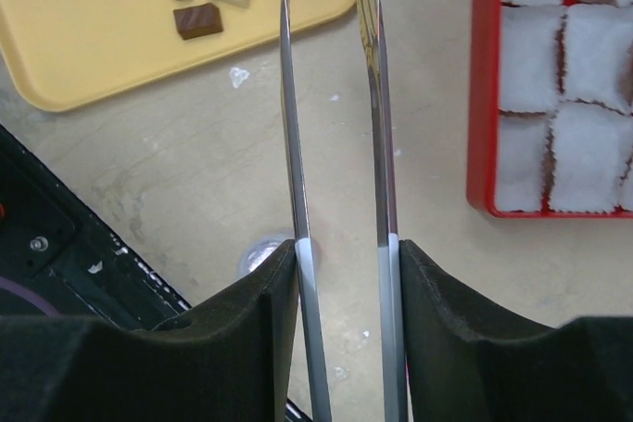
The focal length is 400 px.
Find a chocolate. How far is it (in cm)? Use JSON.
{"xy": [199, 22], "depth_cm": 32.5}
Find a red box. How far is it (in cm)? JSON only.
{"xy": [474, 176], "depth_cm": 32.1}
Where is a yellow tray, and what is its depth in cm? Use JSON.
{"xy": [84, 30], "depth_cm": 33.9}
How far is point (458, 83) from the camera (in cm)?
34.0
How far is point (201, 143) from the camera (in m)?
0.35
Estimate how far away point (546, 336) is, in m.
0.04
